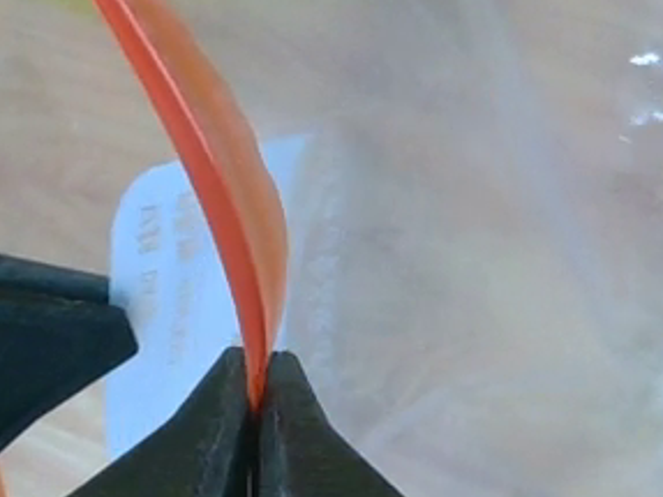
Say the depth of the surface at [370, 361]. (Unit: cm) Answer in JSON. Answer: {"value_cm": 38.8}
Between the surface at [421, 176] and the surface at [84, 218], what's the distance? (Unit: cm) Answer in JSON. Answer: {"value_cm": 15.8}
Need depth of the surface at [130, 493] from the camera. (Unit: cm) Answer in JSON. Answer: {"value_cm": 8.7}
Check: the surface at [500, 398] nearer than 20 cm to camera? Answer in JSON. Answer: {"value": false}
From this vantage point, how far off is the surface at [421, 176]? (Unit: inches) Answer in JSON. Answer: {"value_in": 15.4}
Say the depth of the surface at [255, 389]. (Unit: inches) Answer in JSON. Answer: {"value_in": 5.0}
